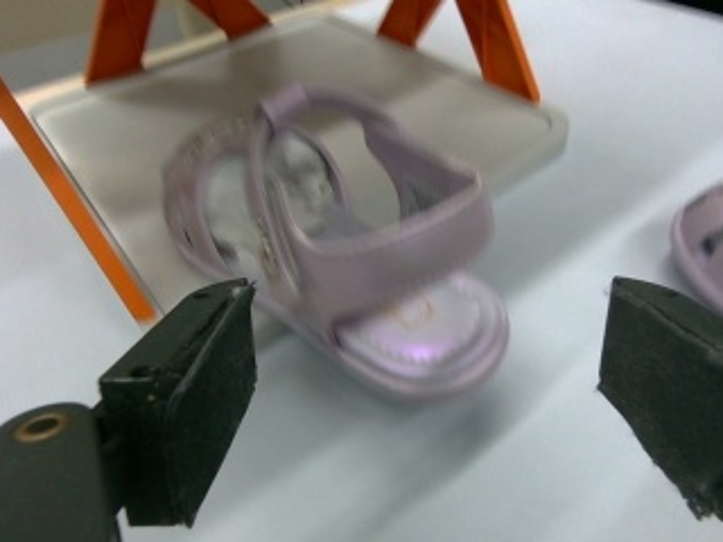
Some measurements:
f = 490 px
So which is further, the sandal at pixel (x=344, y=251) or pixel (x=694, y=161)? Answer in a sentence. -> My answer is pixel (x=694, y=161).
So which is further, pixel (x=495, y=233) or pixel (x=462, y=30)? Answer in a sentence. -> My answer is pixel (x=462, y=30).
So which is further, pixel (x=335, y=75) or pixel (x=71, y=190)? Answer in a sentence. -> My answer is pixel (x=335, y=75).
